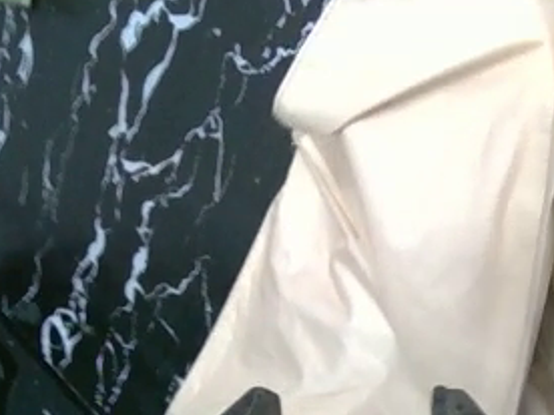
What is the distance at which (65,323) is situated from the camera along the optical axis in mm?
483

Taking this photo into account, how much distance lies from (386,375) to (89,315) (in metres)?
0.240

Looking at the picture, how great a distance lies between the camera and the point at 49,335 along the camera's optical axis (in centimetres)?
49.2

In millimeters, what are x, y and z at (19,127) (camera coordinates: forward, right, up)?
(508, -139, 42)

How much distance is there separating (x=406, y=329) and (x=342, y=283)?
0.215 ft

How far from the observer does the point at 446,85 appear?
0.666 ft

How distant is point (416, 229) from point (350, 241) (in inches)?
2.85

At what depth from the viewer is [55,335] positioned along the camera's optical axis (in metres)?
0.488

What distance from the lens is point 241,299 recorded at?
1.044 feet

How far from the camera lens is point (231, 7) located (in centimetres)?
39.9

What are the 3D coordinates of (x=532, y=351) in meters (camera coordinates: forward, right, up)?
(0.213, 0.065, -0.036)

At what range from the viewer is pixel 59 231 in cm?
48.5

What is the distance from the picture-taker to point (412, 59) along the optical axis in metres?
0.203

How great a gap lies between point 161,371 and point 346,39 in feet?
0.860

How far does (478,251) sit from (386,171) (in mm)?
30

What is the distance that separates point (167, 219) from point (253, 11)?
106mm

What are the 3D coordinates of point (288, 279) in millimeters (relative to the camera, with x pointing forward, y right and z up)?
(301, 4, -25)

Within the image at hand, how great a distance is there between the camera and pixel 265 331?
30.7 cm
